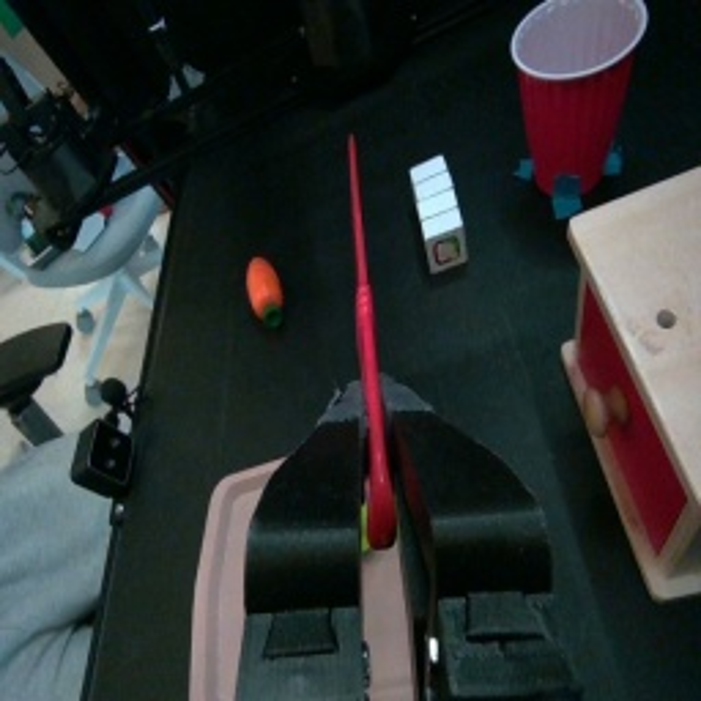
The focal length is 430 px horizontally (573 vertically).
### How far is the point at [505, 609] to the point at [26, 625] (meters)? Number only.
0.713

### farther from camera: the point at [313, 64] or the point at [349, 250]?
point at [313, 64]

### the point at [340, 275] or the point at [34, 444] nearer to camera
point at [340, 275]

### Depth of the point at [236, 23] from the viewer (meters)? Number only.
0.779

### Camera distance of the point at [505, 609] (meters)? Number only.
0.072

### How much distance separates the camera from the point at [26, 625] (meters)? Number only.
0.563

### Between the point at [340, 275] and the point at [34, 444], what's the distance (meters)? Number only.
0.767

